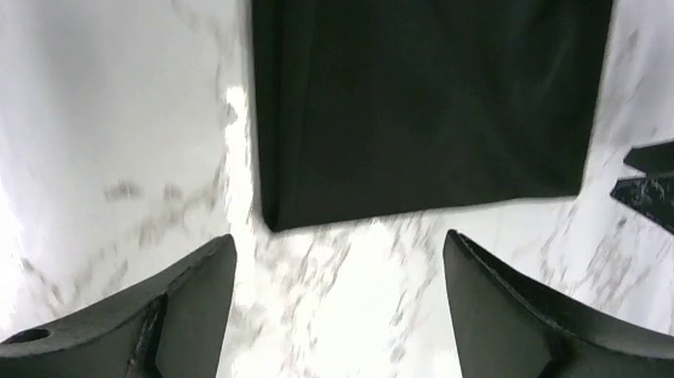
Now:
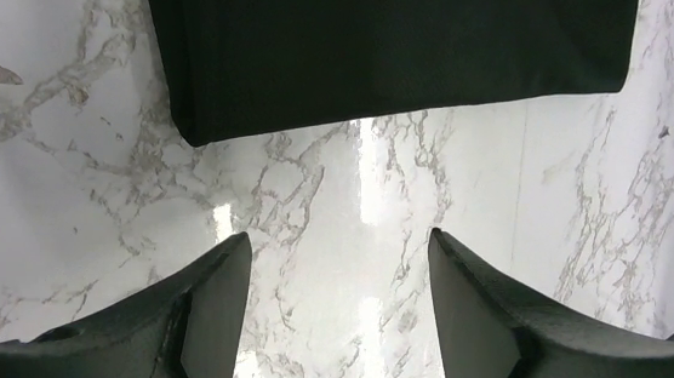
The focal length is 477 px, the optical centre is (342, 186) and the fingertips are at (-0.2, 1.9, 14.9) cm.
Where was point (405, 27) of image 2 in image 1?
[413, 165]
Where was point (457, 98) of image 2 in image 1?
[447, 203]
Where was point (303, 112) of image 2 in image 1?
[345, 211]
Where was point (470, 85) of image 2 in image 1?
[457, 195]
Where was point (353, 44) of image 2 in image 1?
[378, 176]
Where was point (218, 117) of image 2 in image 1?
[293, 212]
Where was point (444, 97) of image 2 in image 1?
[438, 203]
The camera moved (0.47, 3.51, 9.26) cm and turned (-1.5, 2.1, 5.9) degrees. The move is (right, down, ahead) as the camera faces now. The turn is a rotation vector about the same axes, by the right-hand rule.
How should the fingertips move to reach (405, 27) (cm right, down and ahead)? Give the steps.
Match in image 1: (413, 165)
Lens distortion: small
Without the rotation = (413, 165) rotated by (1.5, -2.1, -5.9) degrees = (392, 146)
Disparity in y = 146 - 27 = 119 px
Pixels from centre = 146 - 186 = -40 px
Depth = (focal length * move down - pixels from centre * move ahead) / disparity = (477 * 3.51 - (-40) * 9.26) / 119 = (1674.27 - (-370.4)) / 119 = 2044.67 / 119 = 17.2 cm
Right of the camera = (x - centre x) * depth / focal length = (405 - 342) * 17.2 / 477 = 2.3 cm
Down from the camera = (y - centre y) * depth / focal length = (27 - 186) * 17.2 / 477 = -5.7 cm
Offset = (right, down, depth) - fingertips = (2.3, -5.7, 17.2) - (-0.2, 1.9, 14.9) = (2.5, -7.6, 2.3) cm
Between the fingers? no
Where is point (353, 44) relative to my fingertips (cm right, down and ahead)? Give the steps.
Match in image 1: (378, 176)
Lens distortion: small
Without the rotation = (378, 176) rotated by (1.5, -2.1, -5.9) degrees = (359, 161)
Disparity in y = 161 - 44 = 117 px
Pixels from centre = 161 - 186 = -25 px
Depth = (focal length * move down - pixels from centre * move ahead) / disparity = (477 * 3.51 - (-25) * 9.26) / 117 = (1674.27 - (-231.5)) / 117 = 1905.77 / 117 = 16.3 cm
Right of the camera = (x - centre x) * depth / focal length = (353 - 342) * 16.3 / 477 = 0.4 cm
Down from the camera = (y - centre y) * depth / focal length = (44 - 186) * 16.3 / 477 = -4.9 cm
Offset = (right, down, depth) - fingertips = (0.4, -4.9, 16.3) - (-0.2, 1.9, 14.9) = (0.6, -6.8, 1.4) cm
Between the fingers? no
